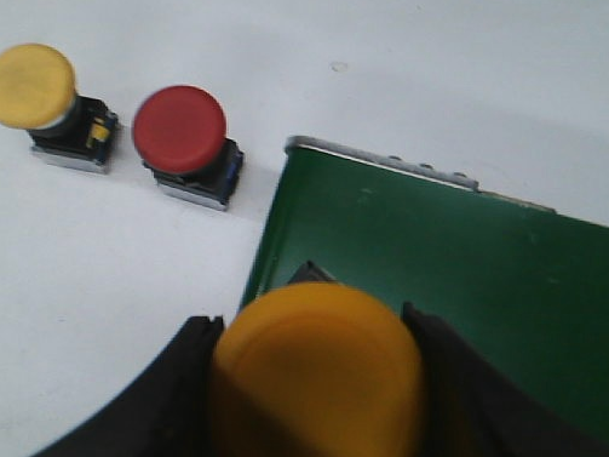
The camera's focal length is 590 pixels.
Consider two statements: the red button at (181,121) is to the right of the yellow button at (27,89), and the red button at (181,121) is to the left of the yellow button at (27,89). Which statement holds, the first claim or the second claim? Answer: The first claim
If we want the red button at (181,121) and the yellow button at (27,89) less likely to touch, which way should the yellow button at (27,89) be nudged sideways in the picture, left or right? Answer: Left
